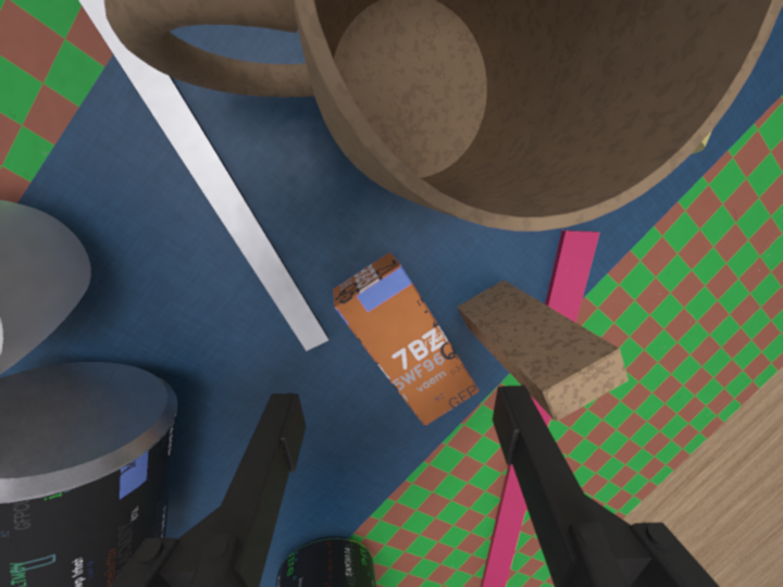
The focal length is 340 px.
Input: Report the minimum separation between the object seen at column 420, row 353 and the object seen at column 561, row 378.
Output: About 14 mm.
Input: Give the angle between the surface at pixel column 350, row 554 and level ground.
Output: About 90°.
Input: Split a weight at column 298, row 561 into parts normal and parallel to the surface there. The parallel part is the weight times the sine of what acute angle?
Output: About 90°.
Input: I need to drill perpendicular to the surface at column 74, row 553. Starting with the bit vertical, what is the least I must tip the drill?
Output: About 35°.
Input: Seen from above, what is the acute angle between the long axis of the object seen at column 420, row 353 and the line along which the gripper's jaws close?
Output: About 61°.
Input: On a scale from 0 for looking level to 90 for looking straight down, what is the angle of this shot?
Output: About 68°.
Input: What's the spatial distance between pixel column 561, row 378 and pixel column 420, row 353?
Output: About 65 mm.
